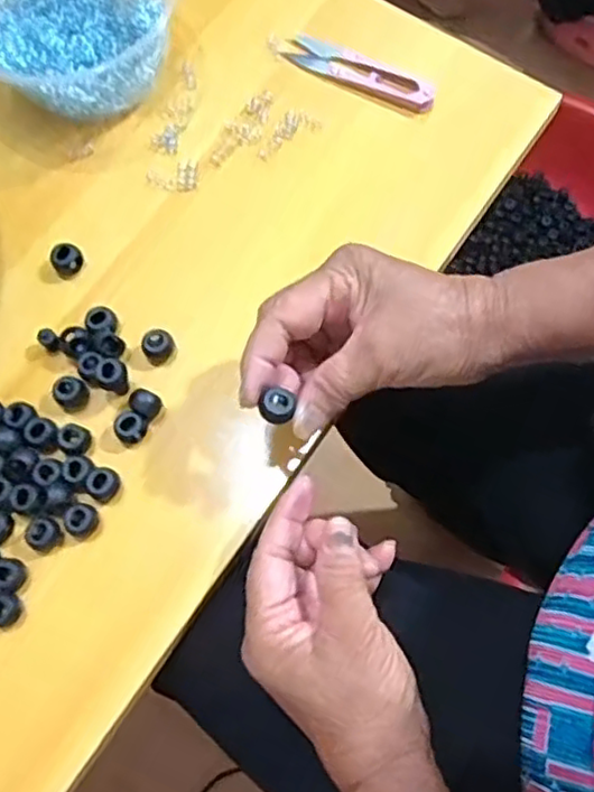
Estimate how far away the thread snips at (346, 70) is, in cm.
45.4
